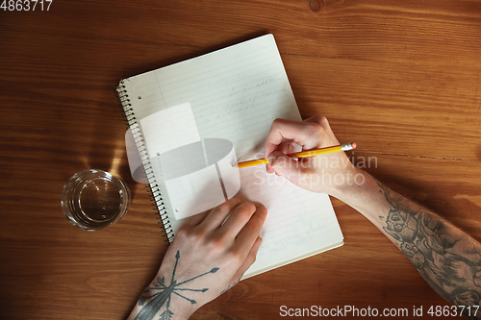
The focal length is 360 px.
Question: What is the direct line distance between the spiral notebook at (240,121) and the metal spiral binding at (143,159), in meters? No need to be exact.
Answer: 0.14

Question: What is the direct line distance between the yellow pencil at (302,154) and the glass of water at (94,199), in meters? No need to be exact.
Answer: 0.28

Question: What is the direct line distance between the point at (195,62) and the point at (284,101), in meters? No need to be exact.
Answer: 0.13

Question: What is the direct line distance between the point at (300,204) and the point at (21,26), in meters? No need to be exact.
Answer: 0.45

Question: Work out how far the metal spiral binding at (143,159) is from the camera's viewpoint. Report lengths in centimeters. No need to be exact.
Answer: 49

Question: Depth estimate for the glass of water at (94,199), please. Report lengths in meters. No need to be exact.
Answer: 0.49

